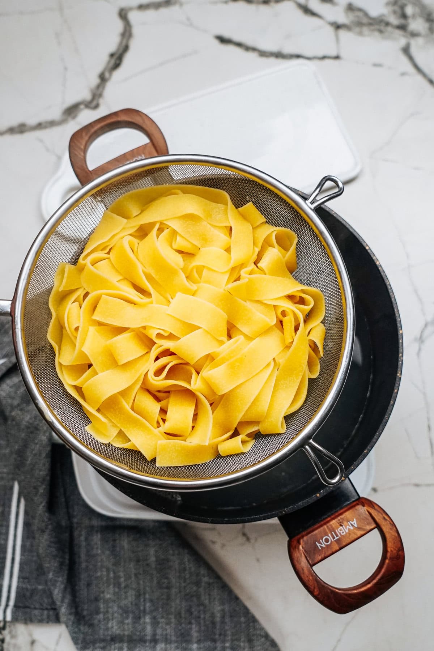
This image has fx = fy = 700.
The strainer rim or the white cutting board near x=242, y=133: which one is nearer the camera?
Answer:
the strainer rim
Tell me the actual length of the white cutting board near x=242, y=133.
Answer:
about 38.6 centimeters
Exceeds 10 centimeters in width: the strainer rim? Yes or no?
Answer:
yes
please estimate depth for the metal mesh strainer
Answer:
about 48.0 centimeters
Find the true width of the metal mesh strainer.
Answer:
about 21.6 centimeters
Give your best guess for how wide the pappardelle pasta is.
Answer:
about 17.6 centimeters
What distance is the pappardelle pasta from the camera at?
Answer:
about 44.9 centimeters
